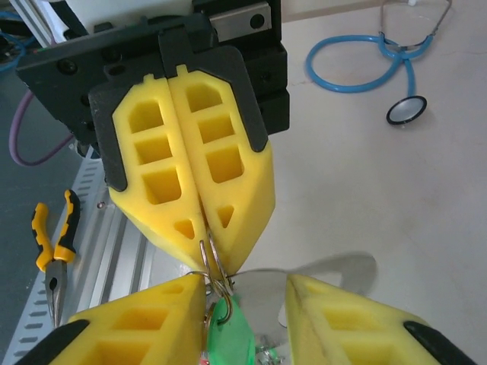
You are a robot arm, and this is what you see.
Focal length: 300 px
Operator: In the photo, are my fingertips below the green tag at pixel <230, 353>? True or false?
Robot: False.
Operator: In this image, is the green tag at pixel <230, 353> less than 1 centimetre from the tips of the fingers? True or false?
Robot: False.
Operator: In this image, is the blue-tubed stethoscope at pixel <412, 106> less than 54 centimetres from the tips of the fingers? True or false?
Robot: True.
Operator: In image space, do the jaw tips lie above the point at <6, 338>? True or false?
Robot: True.
